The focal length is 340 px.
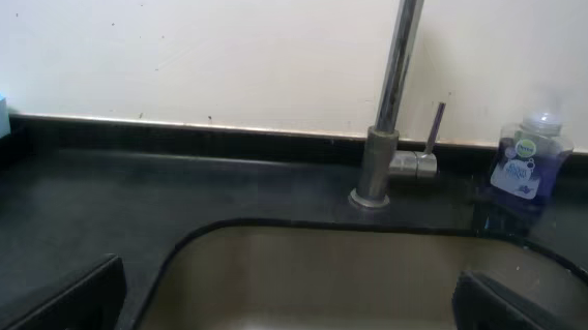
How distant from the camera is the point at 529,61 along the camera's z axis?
0.461m

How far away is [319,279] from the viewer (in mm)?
412

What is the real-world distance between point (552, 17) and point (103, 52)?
0.584 m

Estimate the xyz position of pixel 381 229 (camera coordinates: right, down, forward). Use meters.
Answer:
(0.100, 0.073, 0.390)

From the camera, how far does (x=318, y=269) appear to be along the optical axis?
406 millimetres

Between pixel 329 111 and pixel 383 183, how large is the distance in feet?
0.436

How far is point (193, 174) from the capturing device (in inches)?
17.88

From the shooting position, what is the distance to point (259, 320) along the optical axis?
0.416m

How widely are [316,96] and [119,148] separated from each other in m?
0.291

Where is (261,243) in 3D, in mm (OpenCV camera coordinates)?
(-37, 90, 387)

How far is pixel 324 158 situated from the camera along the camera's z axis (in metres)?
0.499

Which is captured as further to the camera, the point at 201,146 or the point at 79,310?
the point at 201,146

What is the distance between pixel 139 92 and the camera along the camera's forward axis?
1.515ft

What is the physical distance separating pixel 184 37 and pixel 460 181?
43.3cm

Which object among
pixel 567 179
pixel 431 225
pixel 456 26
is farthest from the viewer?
pixel 567 179

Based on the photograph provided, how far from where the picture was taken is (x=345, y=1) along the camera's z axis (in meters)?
0.417

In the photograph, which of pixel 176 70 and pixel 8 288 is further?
pixel 176 70

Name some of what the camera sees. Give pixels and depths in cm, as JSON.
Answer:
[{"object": "soap bottle", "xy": [529, 152], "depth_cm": 42.8}, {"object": "faucet", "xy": [394, 87], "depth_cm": 36.5}]
